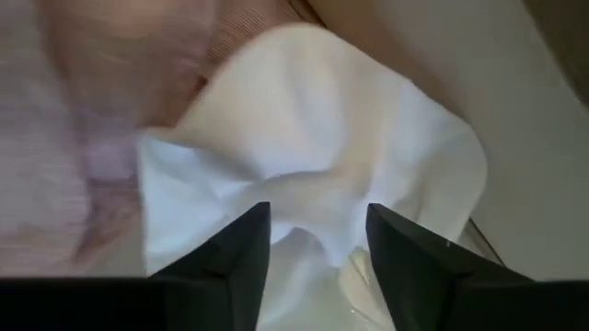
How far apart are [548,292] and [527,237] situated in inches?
7.06

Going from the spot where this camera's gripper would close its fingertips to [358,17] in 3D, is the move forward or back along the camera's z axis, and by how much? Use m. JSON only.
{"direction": "forward", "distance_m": 0.046}

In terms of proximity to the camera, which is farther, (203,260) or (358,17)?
(358,17)

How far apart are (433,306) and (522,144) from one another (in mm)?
158

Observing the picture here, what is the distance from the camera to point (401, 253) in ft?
0.26

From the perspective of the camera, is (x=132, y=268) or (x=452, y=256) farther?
(x=132, y=268)

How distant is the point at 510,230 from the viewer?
179 millimetres

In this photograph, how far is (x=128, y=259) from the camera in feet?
0.45

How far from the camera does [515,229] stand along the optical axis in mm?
180

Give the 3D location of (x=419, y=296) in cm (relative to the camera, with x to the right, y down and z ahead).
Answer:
(3.0, 3.2, 7.2)

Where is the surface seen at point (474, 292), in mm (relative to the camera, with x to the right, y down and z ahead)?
(33, 23, 54)

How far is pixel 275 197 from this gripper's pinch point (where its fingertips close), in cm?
5.0

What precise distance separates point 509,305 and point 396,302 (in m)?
0.04

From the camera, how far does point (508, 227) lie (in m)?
0.18

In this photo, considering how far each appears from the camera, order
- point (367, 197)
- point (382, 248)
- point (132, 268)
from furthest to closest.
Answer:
point (367, 197), point (132, 268), point (382, 248)

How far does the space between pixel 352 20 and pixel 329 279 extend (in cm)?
14.1

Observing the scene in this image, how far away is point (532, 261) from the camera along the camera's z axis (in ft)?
0.60

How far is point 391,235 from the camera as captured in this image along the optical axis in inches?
3.37

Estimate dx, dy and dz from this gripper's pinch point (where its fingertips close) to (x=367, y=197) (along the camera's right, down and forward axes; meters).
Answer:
(0.031, -0.001, 0.060)

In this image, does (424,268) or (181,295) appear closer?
(181,295)

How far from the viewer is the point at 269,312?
0.15 meters

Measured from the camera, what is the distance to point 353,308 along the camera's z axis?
16.5 cm

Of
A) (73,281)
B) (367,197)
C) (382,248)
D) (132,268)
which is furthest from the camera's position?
(367,197)

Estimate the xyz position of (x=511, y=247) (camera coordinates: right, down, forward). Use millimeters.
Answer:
(131, 49, 179)

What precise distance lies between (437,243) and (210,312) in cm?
5.6

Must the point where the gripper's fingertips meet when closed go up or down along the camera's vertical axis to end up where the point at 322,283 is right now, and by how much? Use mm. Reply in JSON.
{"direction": "down", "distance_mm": 46}
